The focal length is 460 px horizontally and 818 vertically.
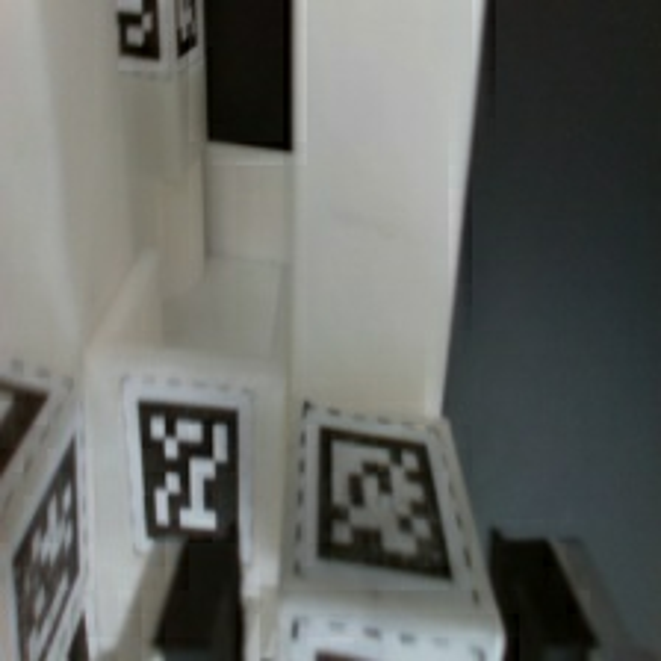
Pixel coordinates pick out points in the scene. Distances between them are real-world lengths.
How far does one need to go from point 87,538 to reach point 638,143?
199mm

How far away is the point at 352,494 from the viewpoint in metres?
0.07

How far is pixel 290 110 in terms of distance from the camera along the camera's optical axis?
6.99 inches

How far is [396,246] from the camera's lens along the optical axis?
0.281 ft

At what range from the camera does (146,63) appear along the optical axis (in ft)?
0.46

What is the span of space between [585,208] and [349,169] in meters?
0.14

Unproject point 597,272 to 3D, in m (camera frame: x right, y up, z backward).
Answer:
(0.108, 0.012, -0.192)

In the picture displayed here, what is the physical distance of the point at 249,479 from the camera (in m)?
0.10

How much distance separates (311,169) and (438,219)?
23 mm

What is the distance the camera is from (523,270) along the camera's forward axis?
0.19 metres

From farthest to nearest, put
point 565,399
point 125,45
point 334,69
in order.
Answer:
point 565,399, point 125,45, point 334,69

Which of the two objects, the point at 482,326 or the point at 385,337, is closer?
the point at 385,337

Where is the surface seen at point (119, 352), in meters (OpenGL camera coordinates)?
(-0.047, -0.003, -0.102)

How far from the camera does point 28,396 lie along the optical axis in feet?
0.30

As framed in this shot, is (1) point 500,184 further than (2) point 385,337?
Yes

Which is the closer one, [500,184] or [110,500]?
[110,500]

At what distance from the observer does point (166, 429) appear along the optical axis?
0.10 m

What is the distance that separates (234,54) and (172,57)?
0.111 ft

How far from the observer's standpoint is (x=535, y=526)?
0.22 m

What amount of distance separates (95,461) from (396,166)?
0.245ft

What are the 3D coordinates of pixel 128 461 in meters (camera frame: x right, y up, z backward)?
(-0.046, -0.017, -0.103)

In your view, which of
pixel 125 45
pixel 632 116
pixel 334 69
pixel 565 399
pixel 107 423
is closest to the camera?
pixel 334 69
